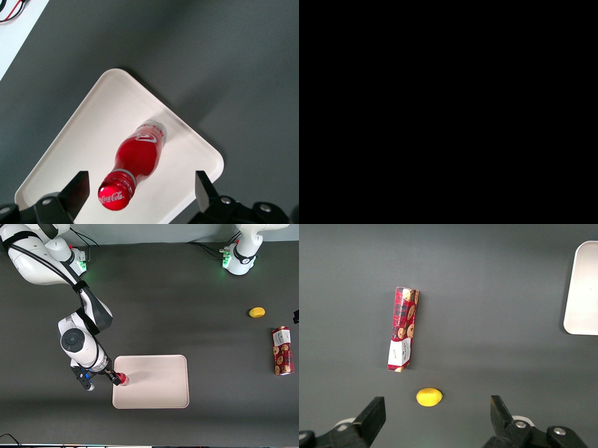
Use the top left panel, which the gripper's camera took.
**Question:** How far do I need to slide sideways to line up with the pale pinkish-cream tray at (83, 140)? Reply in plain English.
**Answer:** 0.118 m to the left to line up with the pale pinkish-cream tray at (83, 140).

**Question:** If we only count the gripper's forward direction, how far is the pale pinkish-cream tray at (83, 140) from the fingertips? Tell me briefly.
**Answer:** Approximately 0.179 m.

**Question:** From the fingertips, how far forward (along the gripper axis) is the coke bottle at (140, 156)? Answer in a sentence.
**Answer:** The coke bottle at (140, 156) is 0.036 m ahead.

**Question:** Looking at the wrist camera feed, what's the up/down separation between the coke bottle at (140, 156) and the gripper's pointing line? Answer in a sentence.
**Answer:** The coke bottle at (140, 156) is 0.002 m up.

